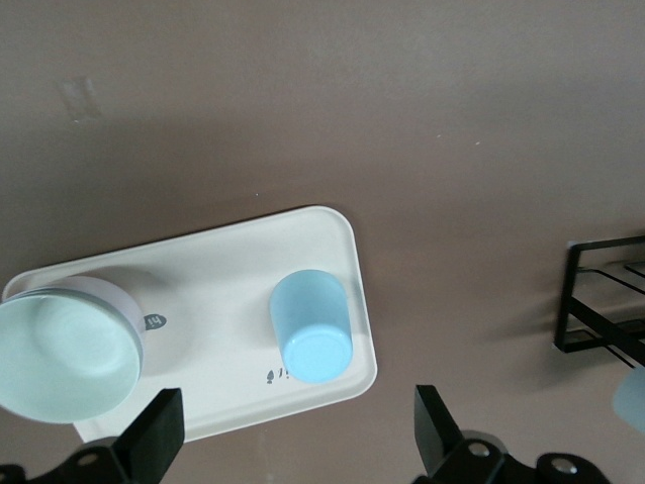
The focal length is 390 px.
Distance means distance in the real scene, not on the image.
**Question:** Could you work out the distance between the point at (510, 45) and the point at (358, 104)?
**Answer:** About 13.7 centimetres

**Question:** What's the z-distance of the point at (470, 328) from the camera?
**Answer:** About 42.5 centimetres

**Question:** what is distance of the point at (510, 45) to the camera
**Answer:** About 32.6 centimetres

**Question:** Between the point at (589, 337) and the point at (564, 137), how far is it?
**Answer:** About 23.8 centimetres

**Question:** What depth does the camera see the point at (358, 104) at?
**Answer:** About 32.6 centimetres

**Question:** Guess how far the point at (564, 137) is from the lens.
**Answer:** About 36.2 centimetres

**Question:** Does the point at (179, 416) appear deeper in the image than the point at (27, 317)? (yes/no)
**Answer:** No

**Question:** How far away does the point at (589, 337) sit from the point where this was shot?
**Answer:** About 44.4 centimetres

